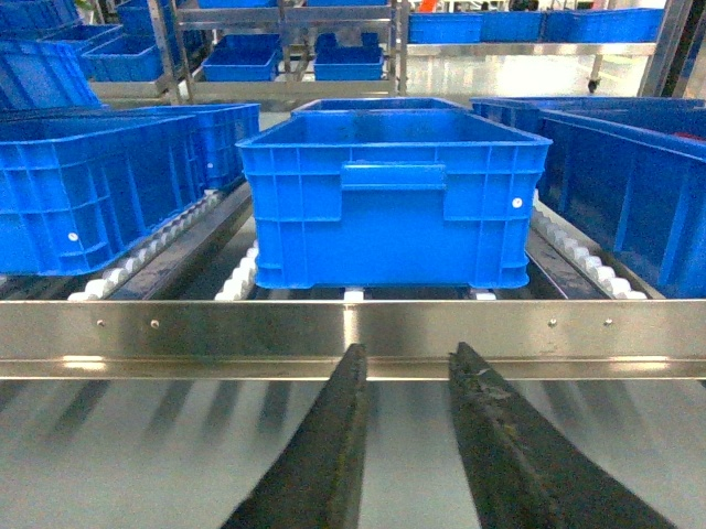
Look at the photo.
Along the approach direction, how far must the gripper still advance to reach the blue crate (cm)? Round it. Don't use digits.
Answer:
Thirty-six centimetres.
